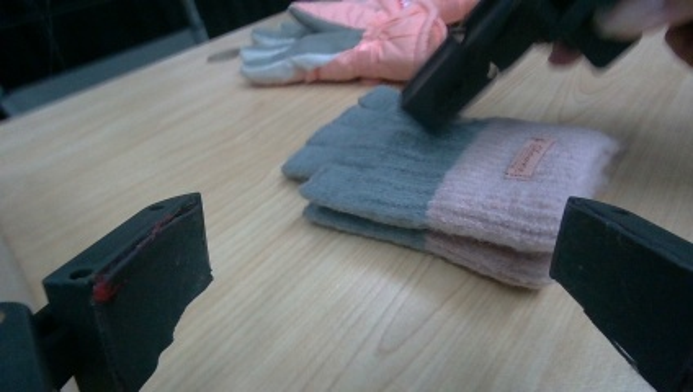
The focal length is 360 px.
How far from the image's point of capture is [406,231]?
164 millimetres

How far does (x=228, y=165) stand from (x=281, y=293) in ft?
0.396

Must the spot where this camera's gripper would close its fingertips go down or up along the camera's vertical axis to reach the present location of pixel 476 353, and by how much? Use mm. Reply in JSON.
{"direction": "down", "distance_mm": 48}

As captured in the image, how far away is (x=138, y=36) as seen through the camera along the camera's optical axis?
1.475 m

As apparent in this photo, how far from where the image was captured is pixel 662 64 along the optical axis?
263mm

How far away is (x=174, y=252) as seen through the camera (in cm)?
7.6

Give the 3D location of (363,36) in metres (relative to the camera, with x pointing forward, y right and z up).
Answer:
(0.300, 0.014, 0.136)

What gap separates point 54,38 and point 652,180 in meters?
1.738

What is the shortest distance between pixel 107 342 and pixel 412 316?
0.107 m

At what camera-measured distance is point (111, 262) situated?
6.0cm

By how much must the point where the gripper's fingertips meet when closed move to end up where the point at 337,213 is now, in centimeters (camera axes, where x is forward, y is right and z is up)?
(6.6, -1.4, -0.1)

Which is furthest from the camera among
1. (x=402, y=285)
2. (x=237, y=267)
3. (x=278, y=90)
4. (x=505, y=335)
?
(x=278, y=90)

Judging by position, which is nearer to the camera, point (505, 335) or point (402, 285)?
point (505, 335)

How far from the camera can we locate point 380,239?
0.568ft

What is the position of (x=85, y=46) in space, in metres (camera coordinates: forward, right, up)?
(1.358, -1.007, 0.579)

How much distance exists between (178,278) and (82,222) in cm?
19.1

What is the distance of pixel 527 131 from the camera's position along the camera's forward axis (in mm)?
162

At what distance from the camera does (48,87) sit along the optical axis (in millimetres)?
1280

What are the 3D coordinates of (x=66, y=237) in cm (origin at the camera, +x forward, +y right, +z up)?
(21.0, -16.8, -2.5)

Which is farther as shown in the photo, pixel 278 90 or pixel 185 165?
pixel 278 90

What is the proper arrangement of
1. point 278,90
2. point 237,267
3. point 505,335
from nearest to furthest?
1. point 505,335
2. point 237,267
3. point 278,90

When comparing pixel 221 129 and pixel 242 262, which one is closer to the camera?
pixel 242 262

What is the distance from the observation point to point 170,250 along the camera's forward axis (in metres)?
0.075

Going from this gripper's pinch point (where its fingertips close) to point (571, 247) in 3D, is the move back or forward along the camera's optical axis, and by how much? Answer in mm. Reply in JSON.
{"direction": "back", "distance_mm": 29}

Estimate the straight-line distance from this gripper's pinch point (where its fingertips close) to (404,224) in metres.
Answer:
0.046

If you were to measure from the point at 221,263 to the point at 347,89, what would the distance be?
198mm

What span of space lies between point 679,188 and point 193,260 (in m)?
0.215
